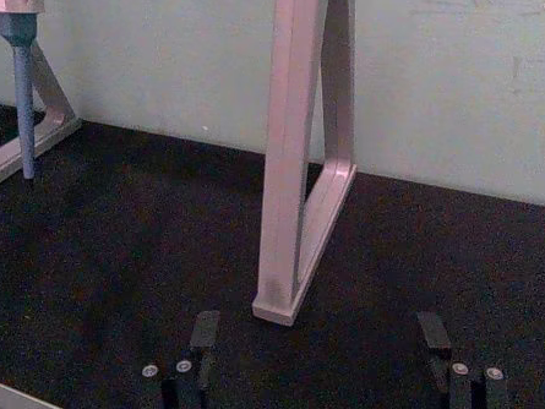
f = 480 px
Query: Tell me how far into the scene the surface at (225, 219) sits, measured from the camera. Use inches.
Result: 14.5 inches, roughly.
Query: How far back from the surface at (36, 326) is the surface at (48, 75) along the optical axis, in inches?
Result: I'd say 5.5 inches.
Query: Measure the surface at (48, 75) to the surface at (225, 219), straight line. Use inches.
Result: Straight line: 8.7 inches.
Query: The surface at (36, 326) to the surface at (217, 282), how far, in inches?
Result: approx 4.3 inches
Query: Check which of the surface at (374, 218) and the surface at (306, 42) is farther from the camera.
Result: The surface at (374, 218) sits farther back.
